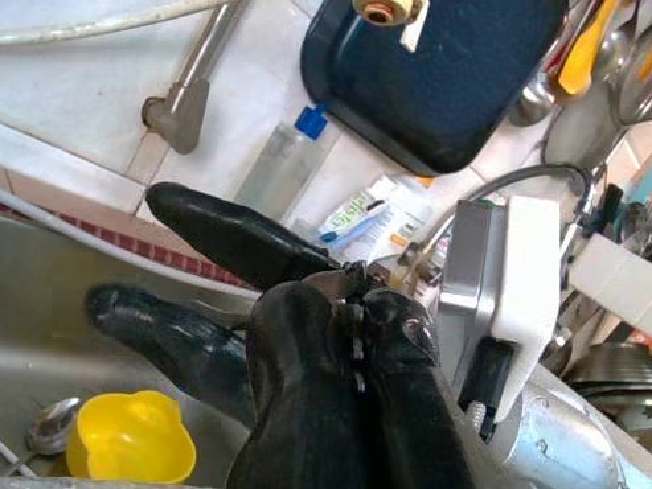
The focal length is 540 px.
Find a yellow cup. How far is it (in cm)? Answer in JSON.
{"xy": [130, 436], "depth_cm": 46.3}
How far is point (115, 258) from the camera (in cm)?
48.2
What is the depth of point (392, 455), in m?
0.064
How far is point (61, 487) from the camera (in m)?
0.164
